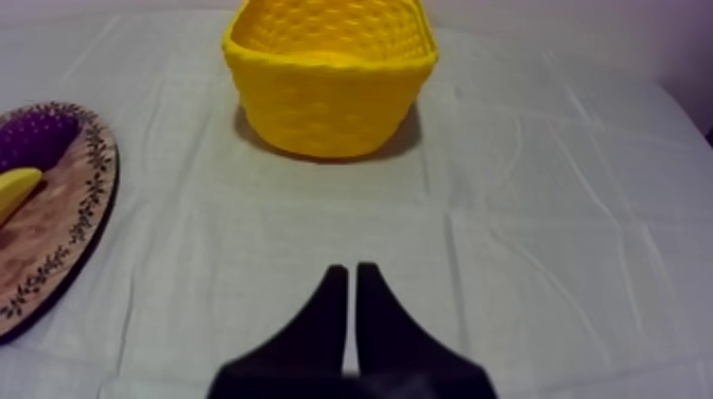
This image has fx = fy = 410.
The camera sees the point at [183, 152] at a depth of 36 cm.
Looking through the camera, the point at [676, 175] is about 45 cm away.
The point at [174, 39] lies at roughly 49 cm from the camera.
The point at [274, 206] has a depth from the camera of 33 cm.
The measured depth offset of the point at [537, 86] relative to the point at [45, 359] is 32 cm.
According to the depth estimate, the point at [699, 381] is 26 cm from the camera.
